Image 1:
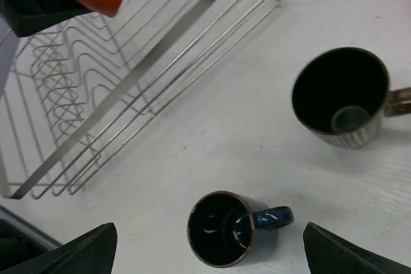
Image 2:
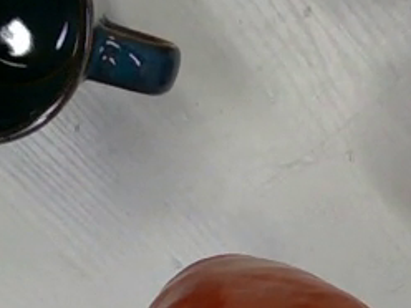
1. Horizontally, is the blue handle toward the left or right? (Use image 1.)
right
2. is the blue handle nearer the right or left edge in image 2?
left
